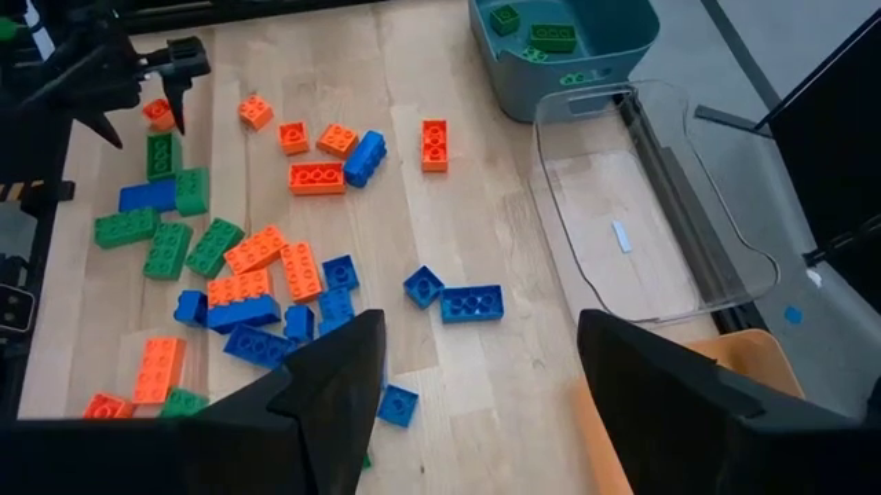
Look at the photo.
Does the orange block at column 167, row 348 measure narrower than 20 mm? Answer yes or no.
no
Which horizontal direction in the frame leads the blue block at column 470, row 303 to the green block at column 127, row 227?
left
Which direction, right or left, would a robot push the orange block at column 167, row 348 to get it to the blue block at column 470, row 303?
right
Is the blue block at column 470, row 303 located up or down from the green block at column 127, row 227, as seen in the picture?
down
